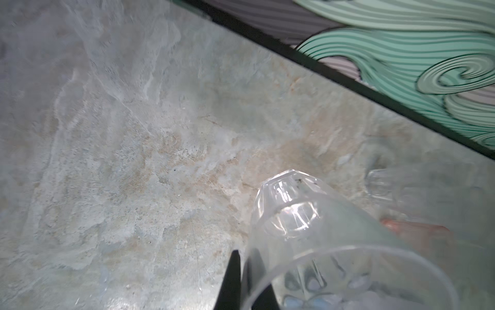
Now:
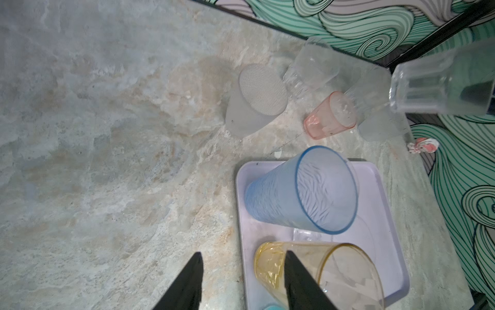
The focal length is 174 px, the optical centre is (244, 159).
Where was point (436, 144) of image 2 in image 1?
out of view
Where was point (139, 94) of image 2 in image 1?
[214, 182]
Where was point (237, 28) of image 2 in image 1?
[335, 102]
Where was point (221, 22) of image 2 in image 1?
[319, 93]
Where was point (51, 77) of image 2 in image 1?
[141, 156]
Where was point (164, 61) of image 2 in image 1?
[247, 144]
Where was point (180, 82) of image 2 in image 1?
[256, 171]
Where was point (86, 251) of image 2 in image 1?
out of view
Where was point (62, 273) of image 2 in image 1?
out of view
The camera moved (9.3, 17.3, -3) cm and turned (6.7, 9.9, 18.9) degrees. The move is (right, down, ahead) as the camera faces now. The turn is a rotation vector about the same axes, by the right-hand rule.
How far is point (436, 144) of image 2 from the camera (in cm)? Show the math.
Same point in image 1: out of view, so can't triangulate
Depth ≈ 49.9 cm
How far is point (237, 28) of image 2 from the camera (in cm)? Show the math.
Same point in image 1: (335, 102)
Lens distortion: small, but non-square pixels can throw off triangulation
Depth ≈ 39.1 cm
